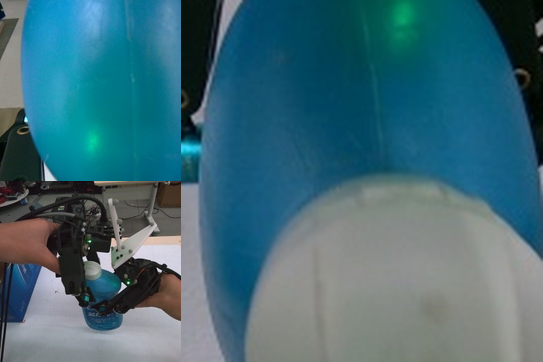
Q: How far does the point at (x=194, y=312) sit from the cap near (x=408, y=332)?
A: 25.3 cm
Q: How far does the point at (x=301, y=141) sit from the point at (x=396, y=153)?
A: 1.5 cm
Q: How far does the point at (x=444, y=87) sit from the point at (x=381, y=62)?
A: 1.1 cm
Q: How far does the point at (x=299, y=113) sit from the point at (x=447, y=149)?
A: 2.4 cm
